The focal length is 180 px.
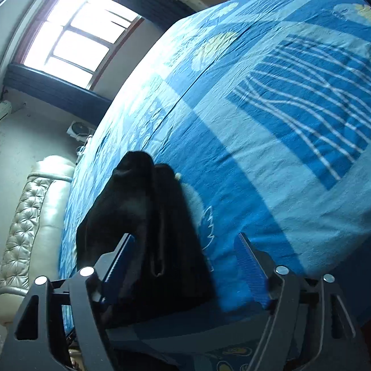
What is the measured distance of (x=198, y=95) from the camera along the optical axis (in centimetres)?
22.8

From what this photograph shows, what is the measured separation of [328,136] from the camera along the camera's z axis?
0.290 ft

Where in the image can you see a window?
[79, 46]

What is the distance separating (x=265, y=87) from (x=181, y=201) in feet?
0.483

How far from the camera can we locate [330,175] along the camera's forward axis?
8.3 centimetres

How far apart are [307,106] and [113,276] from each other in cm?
17.6

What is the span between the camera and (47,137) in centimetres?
204.1

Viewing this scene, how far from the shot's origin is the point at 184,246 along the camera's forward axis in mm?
143

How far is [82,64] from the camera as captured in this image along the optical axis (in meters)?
2.101

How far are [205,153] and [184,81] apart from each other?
0.194 metres

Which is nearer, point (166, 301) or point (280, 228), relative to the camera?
point (280, 228)

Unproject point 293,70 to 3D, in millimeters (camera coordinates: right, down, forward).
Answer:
(107, -115, 121)

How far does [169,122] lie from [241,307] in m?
0.261

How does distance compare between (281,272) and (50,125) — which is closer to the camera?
(281,272)

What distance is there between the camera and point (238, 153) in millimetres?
147

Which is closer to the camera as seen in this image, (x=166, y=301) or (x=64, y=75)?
(x=166, y=301)

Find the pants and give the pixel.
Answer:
[153, 228]

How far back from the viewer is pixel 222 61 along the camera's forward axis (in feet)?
0.707

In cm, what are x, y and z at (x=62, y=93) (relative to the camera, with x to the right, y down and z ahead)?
(-205.5, -156.2, 208.9)
